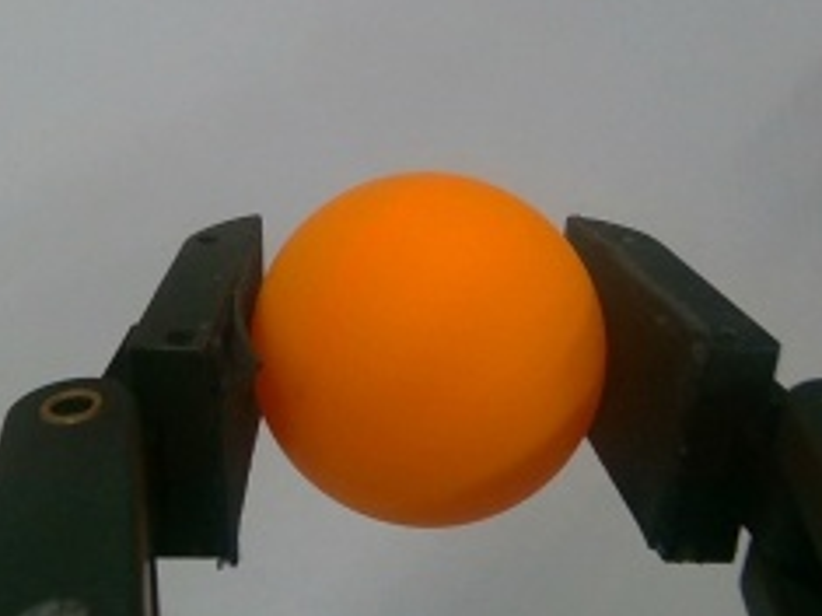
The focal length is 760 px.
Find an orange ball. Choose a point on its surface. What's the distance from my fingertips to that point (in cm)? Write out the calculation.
Where the fingertips would meet: pixel (403, 283), depth ≈ 11.2 cm
Orange ball: pixel (424, 313), depth ≈ 8.2 cm
Forward = object depth - fingertip depth = 8.2 - 11.2 = -3.0 cm
Right of the fingertips ≈ 0.0 cm
Down from the fingertips ≈ 0.3 cm
Straight-line distance = √(forward² + right² + down²) = √((-3.0)² + 0.0² + 0.3²) = 3.0 cm
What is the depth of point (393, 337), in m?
0.081
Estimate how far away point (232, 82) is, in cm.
30.3
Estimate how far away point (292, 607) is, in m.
0.202
